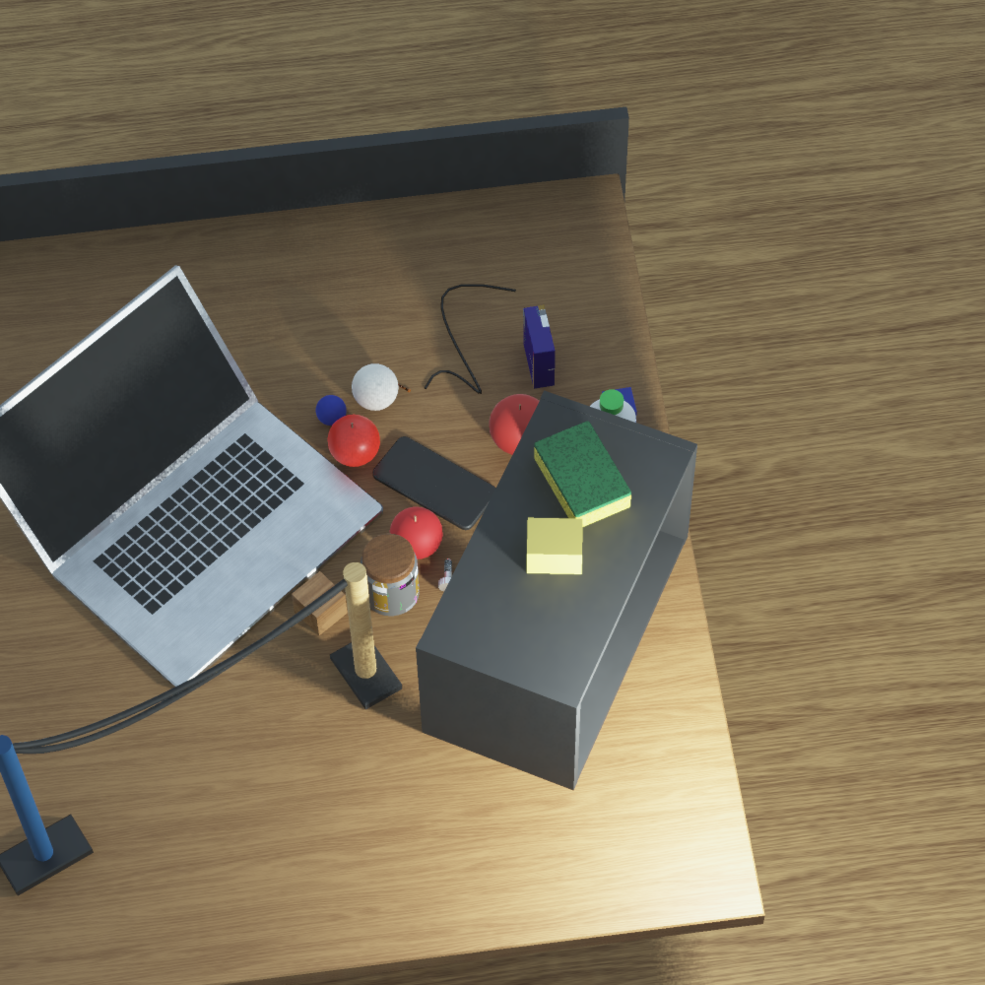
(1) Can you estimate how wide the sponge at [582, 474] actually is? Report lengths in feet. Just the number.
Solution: 0.3
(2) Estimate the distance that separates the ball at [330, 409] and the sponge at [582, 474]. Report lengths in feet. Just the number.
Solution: 1.5
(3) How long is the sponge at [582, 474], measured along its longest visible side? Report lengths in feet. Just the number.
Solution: 0.4
